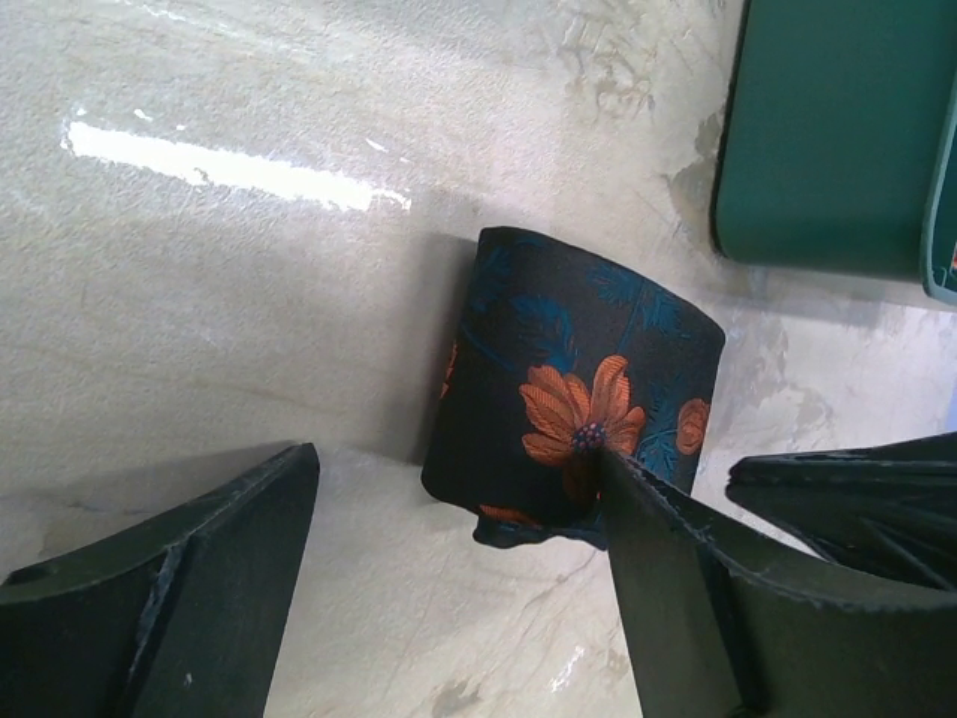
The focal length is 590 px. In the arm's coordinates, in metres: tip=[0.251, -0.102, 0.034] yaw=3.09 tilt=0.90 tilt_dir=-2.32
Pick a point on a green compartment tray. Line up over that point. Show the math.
Green compartment tray: pixel (835, 183)
Spot straight below the gripper: (453, 459)
Error right in the picture: about 0.153 m
Error up in the picture: about 0.077 m
Picture right, in the arm's axes = (cos(yaw), sin(yaw)) = (cos(3.09), sin(3.09)) = (-0.999, 0.052)
Picture up, in the arm's axes = (-sin(yaw), cos(yaw)) = (-0.052, -0.999)
Move = error right * picture right + error up * picture up = 0.153 * (-0.999, 0.052) + 0.077 * (-0.052, -0.999) = (-0.157, -0.069) m
Goal = tip + move = (0.251, -0.102) + (-0.157, -0.069) = (0.094, -0.171) m
Distance to move = sqrt((-0.157)^2 + (-0.069)^2) = 0.171 m
Already lined up (within 0.02 m)? 0.171 >= 0.02, so no
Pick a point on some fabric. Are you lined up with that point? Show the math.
Fabric: pixel (576, 358)
Spot straight below the gripper: (453, 459)
Error right in the picture: about 0.027 m
Error up in the picture: about 0.025 m
Picture right, in the arm's axes = (cos(yaw), sin(yaw)) = (cos(3.09), sin(3.09)) = (-0.999, 0.052)
Picture up, in the arm's axes = (-sin(yaw), cos(yaw)) = (-0.052, -0.999)
Move = error right * picture right + error up * picture up = 0.027 * (-0.999, 0.052) + 0.025 * (-0.052, -0.999) = (-0.028, -0.024) m
Goal = tip + move = (0.251, -0.102) + (-0.028, -0.024) = (0.223, -0.126) m
Distance to move = sqrt((-0.028)^2 + (-0.024)^2) = 0.037 m
Lined up (within 0.02 m)? 0.037 >= 0.02, so no
